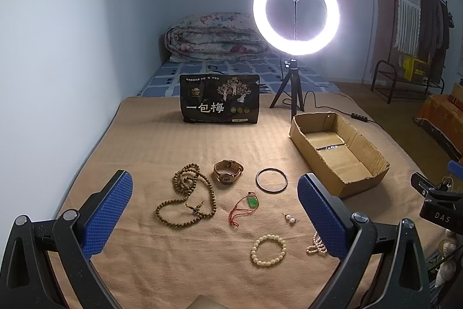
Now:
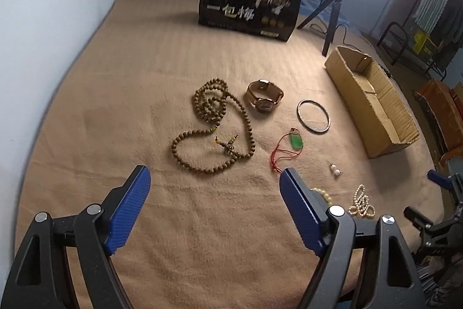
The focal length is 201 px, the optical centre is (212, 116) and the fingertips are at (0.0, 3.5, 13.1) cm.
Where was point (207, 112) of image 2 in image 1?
[182, 187]
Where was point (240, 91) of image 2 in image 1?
[209, 171]
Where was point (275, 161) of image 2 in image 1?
[232, 217]
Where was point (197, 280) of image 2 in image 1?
[166, 297]
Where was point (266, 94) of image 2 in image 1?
[230, 170]
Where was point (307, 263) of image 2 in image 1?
[263, 294]
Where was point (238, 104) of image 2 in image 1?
[205, 180]
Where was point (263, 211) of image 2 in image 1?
[221, 253]
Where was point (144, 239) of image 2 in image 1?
[132, 267]
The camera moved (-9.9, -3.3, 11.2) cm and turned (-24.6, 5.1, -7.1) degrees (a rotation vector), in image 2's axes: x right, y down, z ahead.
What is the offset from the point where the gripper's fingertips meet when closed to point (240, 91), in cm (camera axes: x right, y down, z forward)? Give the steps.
Match in image 1: (209, 171)
Lens distortion: small
Without the rotation = (209, 171) rotated by (24.6, -5.1, 7.1) degrees = (190, 81)
Disparity in x = 190 - 240 = -50 px
Pixels from centre = 190 - 212 = -22 px
Depth = (focal length * move right - pixels from centre * move ahead) / disparity = (201 * (-9.9) - (-22) * 11.2) / (-50) = (-1989.9 - (-246.4)) / (-50) = -1743.5 / (-50) = 34.9 cm
Right of the camera = (x - centre x) * depth / focal length = (240 - 212) * 34.9 / 201 = 4.9 cm
Down from the camera = (y - centre y) * depth / focal length = (91 - 116) * 34.9 / 201 = -4.3 cm
Offset = (right, down, depth) - fingertips = (4.9, -4.3, 34.9) - (0.0, 3.5, 13.1) = (4.9, -7.8, 21.8) cm
Between the fingers? no
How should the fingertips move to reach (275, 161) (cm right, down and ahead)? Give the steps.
Match in image 1: (232, 217)
Lens distortion: large, but it has little effect on this depth
Without the rotation = (232, 217) rotated by (24.6, -5.1, 7.1) degrees = (206, 124)
Disparity in x = 206 - 275 = -69 px
Pixels from centre = 206 - 212 = -6 px
Depth = (focal length * move right - pixels from centre * move ahead) / disparity = (201 * (-9.9) - (-6) * 11.2) / (-69) = (-1989.9 - (-67.2)) / (-69) = -1922.7 / (-69) = 27.9 cm
Right of the camera ≈ 9.1 cm
Down from the camera ≈ 6.6 cm
Offset = (right, down, depth) - fingertips = (9.1, 6.6, 27.9) - (0.0, 3.5, 13.1) = (9.1, 3.1, 14.8) cm
Between the fingers? no
